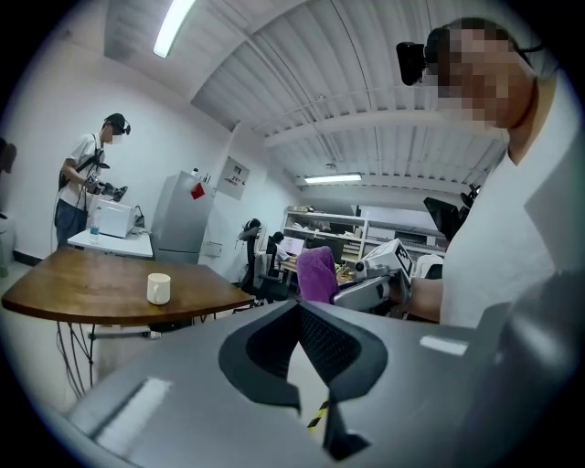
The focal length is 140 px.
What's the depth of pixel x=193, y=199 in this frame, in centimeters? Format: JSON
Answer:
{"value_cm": 137.9}
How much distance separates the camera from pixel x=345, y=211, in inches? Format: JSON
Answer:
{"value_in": 167.7}
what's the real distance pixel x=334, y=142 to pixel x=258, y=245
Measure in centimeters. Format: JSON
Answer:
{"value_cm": 229.2}
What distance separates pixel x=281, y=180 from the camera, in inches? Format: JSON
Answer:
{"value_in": 138.6}
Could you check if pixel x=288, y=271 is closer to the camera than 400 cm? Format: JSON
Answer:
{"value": true}
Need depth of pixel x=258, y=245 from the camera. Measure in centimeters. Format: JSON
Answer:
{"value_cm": 170.2}
